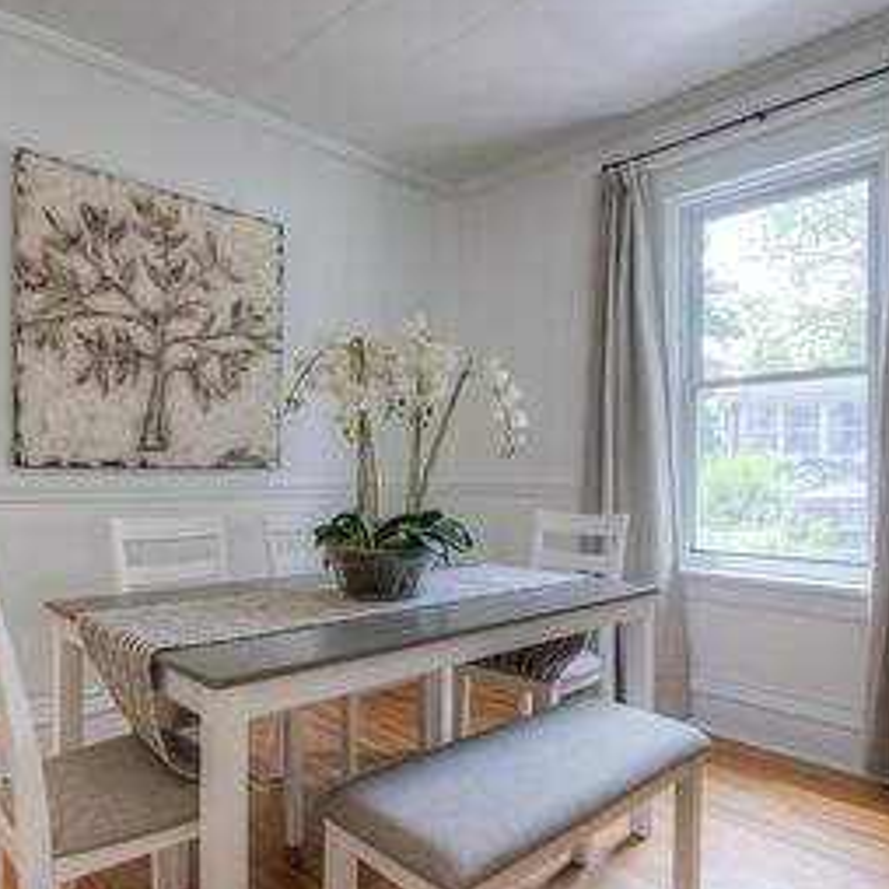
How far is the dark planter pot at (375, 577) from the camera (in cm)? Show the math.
Edges: (329, 558), (435, 558)
True size ≈ 26.7 cm
Apparent size = 435 - 329 = 106 px
Focal length ≈ 710 px
Depth = focal length · true size / apparent size = 710 · 26.7 / 106 = 178.8 cm
